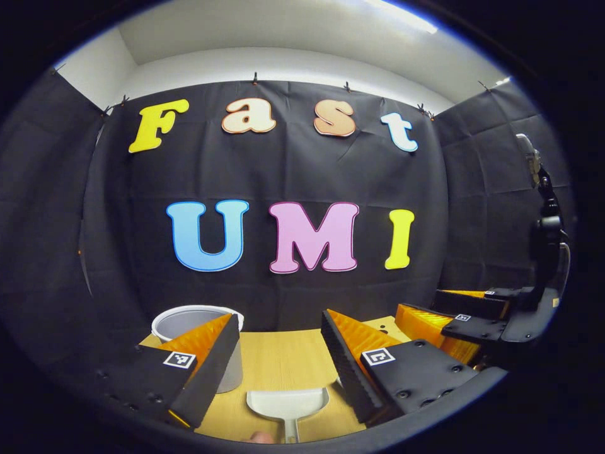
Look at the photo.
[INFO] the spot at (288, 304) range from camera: 48.9 cm
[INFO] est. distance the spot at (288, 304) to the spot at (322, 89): 72.9 cm
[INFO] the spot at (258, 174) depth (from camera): 46.3 cm
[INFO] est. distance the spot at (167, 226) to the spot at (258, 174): 27.7 cm
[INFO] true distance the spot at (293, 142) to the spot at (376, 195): 26.8 cm
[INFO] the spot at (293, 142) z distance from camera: 47.3 cm
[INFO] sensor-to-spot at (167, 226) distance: 42.6 cm
